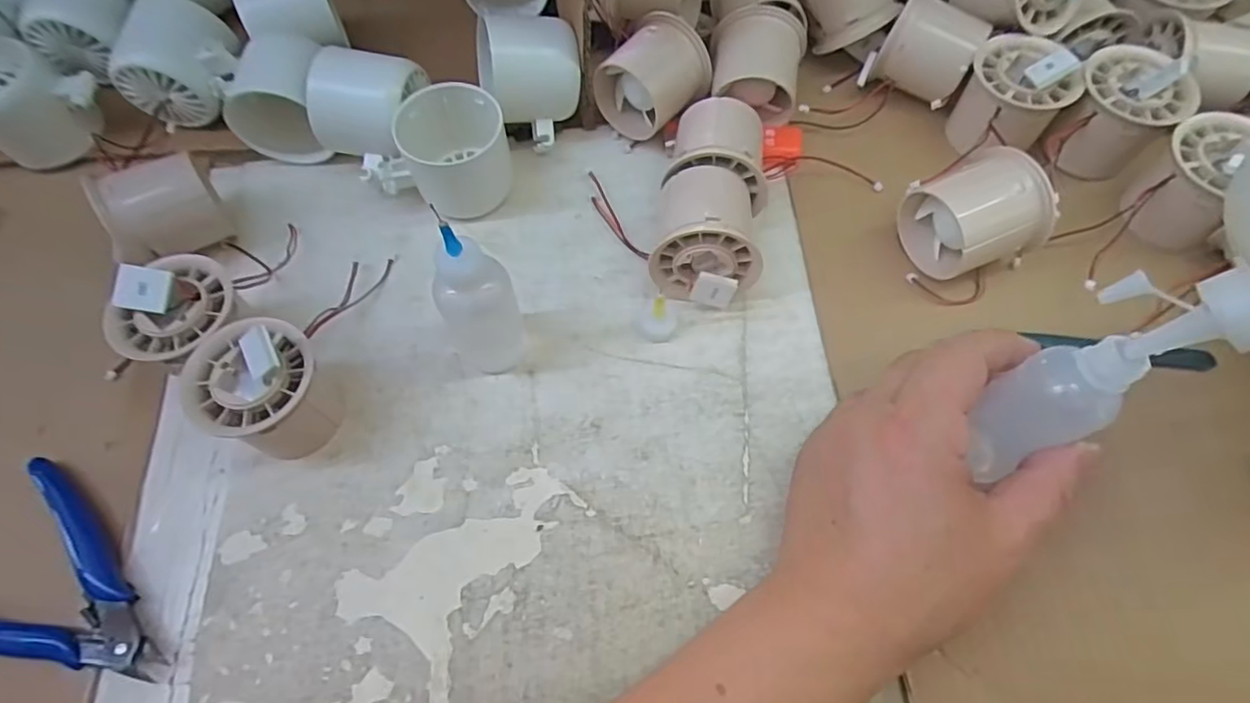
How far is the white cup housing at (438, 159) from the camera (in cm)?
36.0
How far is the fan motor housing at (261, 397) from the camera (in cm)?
29.8
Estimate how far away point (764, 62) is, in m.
0.355
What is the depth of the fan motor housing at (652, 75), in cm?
37.7
